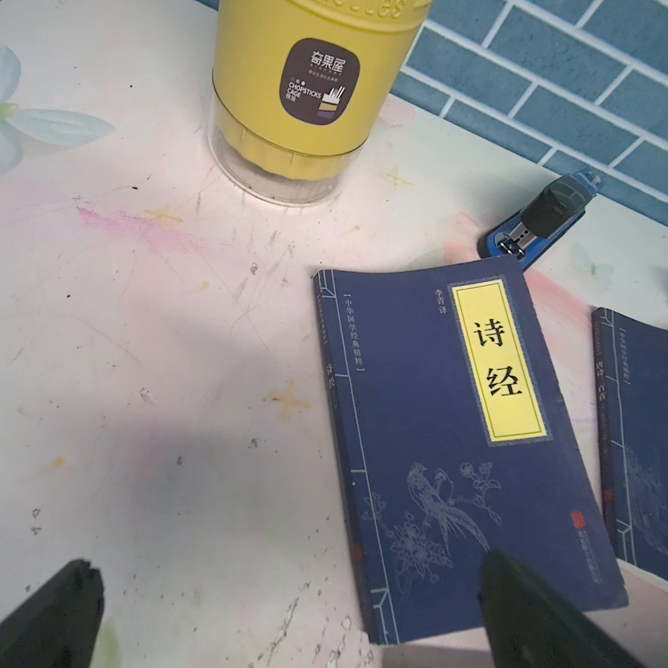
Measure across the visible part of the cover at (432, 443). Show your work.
Real span ≈ 12.9 cm
Endpoints: (339, 459), (568, 422)
Span in pixels = √((568 - 339)² + (459 - 422)²) = 232 px
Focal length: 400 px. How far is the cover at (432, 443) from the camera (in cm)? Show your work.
Depth = focal length × real span / span in pixels = 400 × 12.9 / 232 = 22.2 cm
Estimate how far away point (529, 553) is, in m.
0.20
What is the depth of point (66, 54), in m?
0.30
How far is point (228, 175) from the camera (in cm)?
28.1
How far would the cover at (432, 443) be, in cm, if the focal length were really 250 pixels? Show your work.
Depth = focal length × real span / span in pixels = 250 × 12.9 / 232 = 13.9 cm
